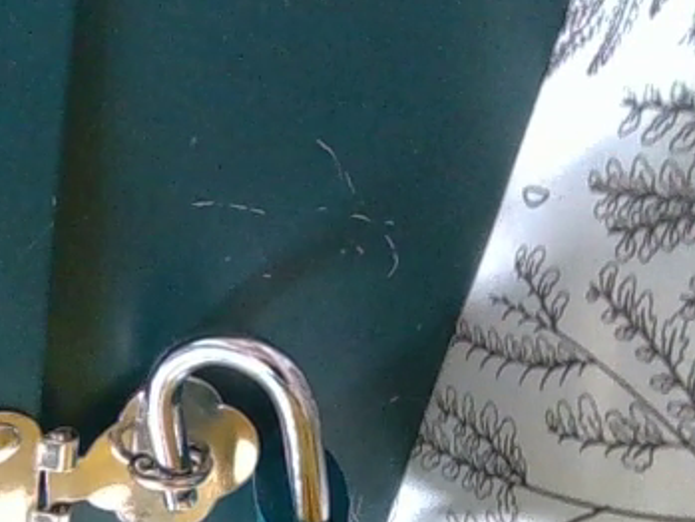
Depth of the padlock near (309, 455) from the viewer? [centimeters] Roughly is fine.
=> around 9 cm
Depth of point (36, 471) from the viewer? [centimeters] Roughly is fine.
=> around 8 cm
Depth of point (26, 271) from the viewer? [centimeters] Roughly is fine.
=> around 7 cm
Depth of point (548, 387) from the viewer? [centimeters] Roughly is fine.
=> around 10 cm
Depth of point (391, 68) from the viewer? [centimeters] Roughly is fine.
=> around 9 cm
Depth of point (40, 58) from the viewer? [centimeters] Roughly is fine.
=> around 7 cm
